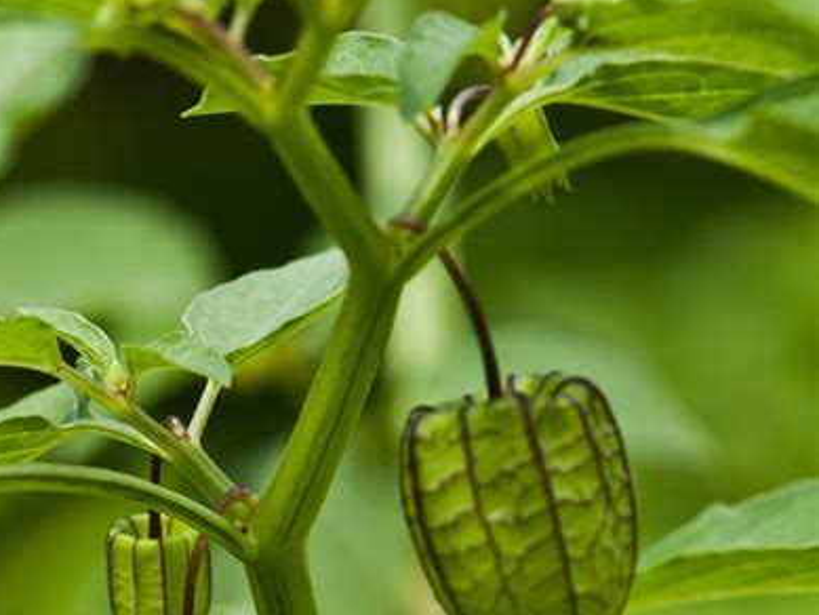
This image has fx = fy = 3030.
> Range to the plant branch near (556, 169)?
0.189m.
